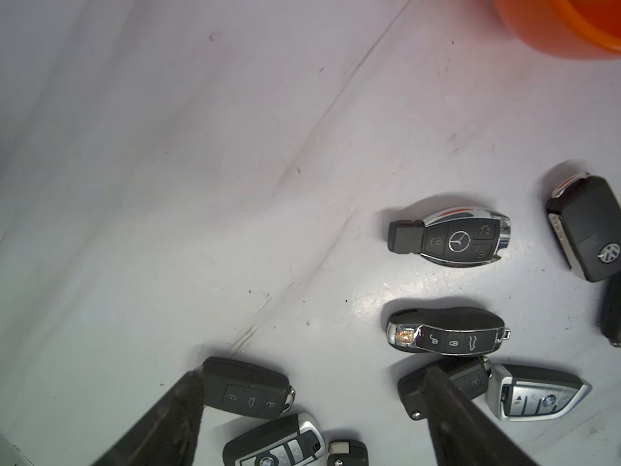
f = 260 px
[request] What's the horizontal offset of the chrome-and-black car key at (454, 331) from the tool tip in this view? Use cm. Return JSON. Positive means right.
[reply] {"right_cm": 9.6}
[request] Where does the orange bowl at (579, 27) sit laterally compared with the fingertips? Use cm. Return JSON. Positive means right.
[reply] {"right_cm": 9.6}
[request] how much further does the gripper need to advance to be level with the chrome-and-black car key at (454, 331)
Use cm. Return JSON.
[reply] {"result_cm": 6.4}
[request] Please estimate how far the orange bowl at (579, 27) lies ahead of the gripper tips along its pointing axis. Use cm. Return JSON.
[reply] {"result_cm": 5.0}
